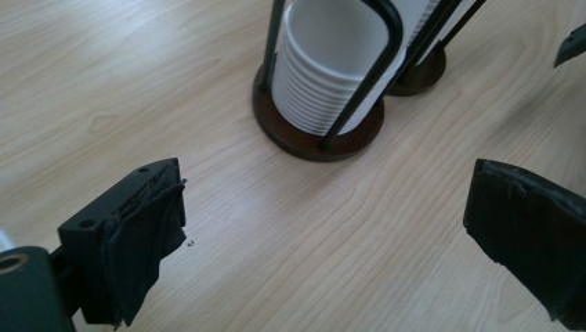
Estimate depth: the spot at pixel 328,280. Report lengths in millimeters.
Around 192 millimeters.
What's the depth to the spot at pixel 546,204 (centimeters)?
The camera is 6.4 centimeters from the spot at pixel 546,204.
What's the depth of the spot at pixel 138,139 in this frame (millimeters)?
About 210 millimeters.
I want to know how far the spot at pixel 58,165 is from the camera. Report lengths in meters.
It's about 0.193 meters away.
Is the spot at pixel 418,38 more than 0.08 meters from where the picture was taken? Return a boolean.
True
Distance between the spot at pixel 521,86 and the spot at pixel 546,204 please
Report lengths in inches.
approx 12.3 inches
